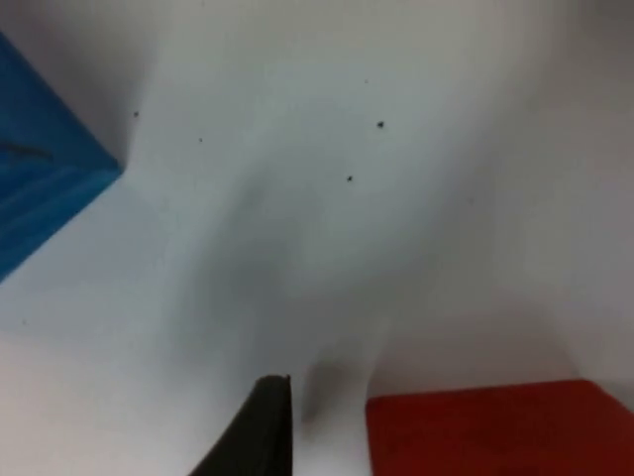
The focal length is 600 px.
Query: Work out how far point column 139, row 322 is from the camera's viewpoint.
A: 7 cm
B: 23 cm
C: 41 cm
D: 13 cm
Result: D
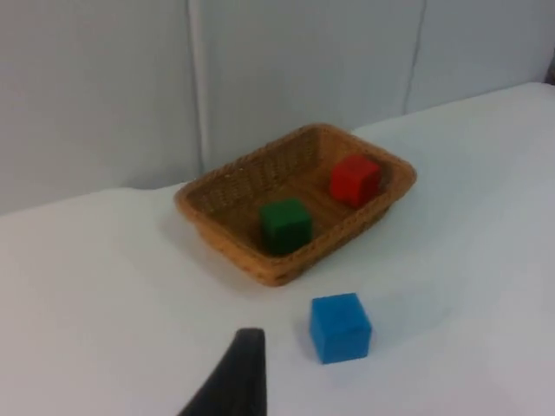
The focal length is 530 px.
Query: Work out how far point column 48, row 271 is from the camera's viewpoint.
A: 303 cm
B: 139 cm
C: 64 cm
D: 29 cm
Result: C
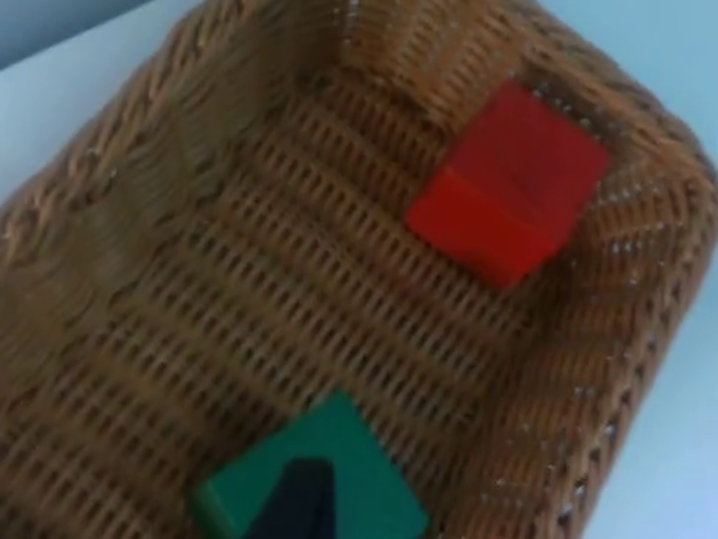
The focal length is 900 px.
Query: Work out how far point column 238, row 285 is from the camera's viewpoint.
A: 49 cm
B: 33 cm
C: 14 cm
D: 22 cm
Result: B
